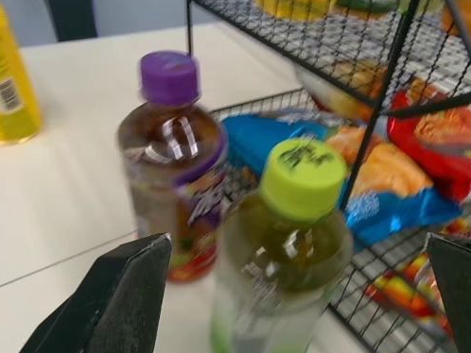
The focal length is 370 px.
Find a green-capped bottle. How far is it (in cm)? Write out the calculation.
Pixel: (287, 242)
Endpoints: (222, 233), (333, 287)
Span in the image = √((333 - 222)² + (287 - 233)²) = 123 px
Physical span ≈ 5.4 cm
Distance from the camera = focal length × physical span / span in the image = 370 × 5.4 / 123 = 16.2 cm
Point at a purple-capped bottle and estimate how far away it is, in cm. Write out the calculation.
Pixel: (173, 144)
Endpoints: (127, 176), (225, 154)
Span in the image = √((225 - 127)² + (176 - 154)²) = 100 px
Physical span ≈ 5.7 cm
Distance from the camera = focal length × physical span / span in the image = 370 × 5.7 / 100 = 21.1 cm
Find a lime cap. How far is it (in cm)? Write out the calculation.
Pixel: (305, 171)
Endpoints: (290, 218), (315, 140)
Span in the image = √((315 - 290)² + (218 - 140)²) = 82 px
Physical span ≈ 3.3 cm
Distance from the camera = focal length × physical span / span in the image = 370 × 3.3 / 82 = 14.9 cm
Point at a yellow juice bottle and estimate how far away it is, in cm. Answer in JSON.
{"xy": [3, 111], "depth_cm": 34.1}
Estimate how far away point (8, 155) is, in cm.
35.3
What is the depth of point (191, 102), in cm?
19.4
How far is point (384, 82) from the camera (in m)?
0.162
